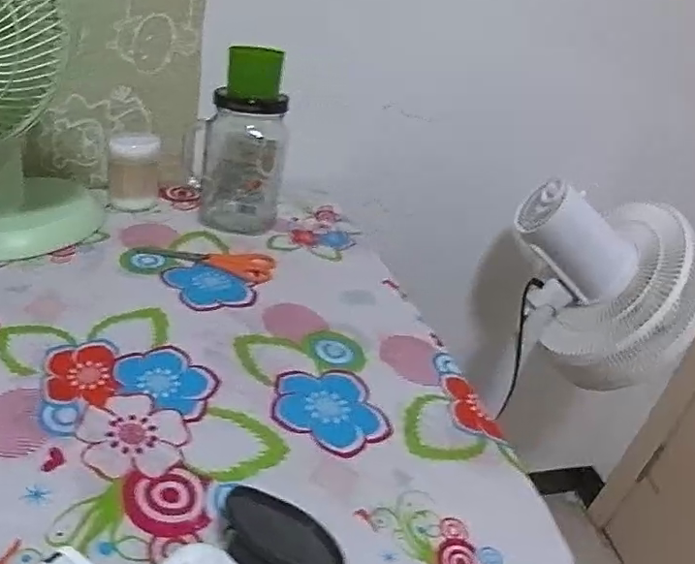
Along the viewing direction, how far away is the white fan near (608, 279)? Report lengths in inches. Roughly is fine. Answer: 29 inches
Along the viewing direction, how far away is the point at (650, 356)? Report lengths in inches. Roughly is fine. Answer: 27 inches
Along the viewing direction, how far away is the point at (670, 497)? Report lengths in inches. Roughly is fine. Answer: 47 inches
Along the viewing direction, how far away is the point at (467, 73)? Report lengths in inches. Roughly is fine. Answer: 30 inches
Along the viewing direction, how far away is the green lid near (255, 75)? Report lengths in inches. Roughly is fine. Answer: 21 inches
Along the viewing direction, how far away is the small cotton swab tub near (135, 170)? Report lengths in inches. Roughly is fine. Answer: 24 inches
